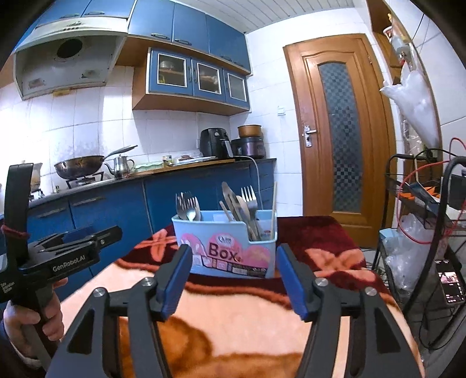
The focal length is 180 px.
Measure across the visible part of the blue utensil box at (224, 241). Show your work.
True size ~ 12.4 cm
Edge pixels: (224, 212), (224, 276)
Size in the image = 276 - 212 = 64 px
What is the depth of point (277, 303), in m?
0.23
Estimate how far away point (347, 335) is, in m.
0.14
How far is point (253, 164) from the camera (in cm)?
141.1
